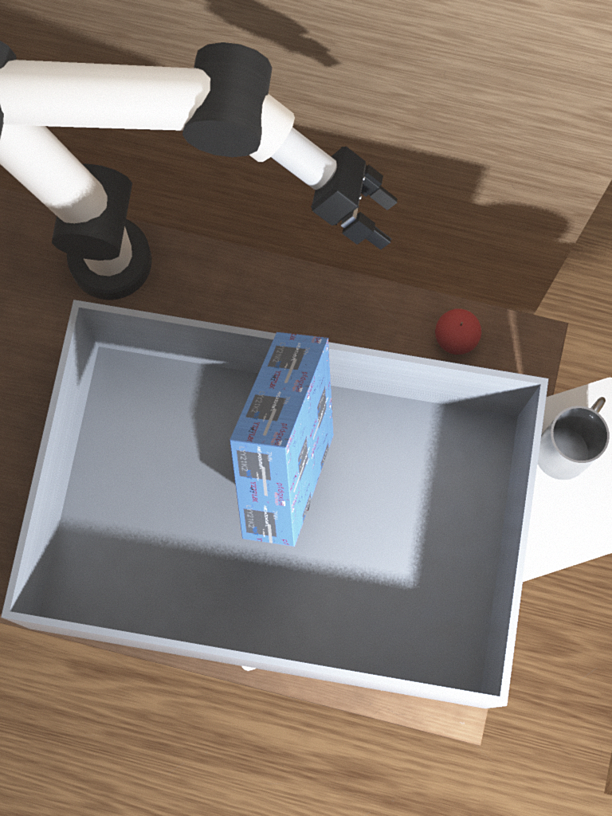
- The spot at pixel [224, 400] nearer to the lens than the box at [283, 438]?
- No.
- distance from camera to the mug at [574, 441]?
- The camera is 5.7 feet from the mug at [574, 441].
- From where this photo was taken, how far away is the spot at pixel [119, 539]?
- Maybe 5.6 feet.
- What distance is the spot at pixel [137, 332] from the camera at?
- The depth is 5.4 feet.
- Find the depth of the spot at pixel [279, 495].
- Depth: 4.7 feet.
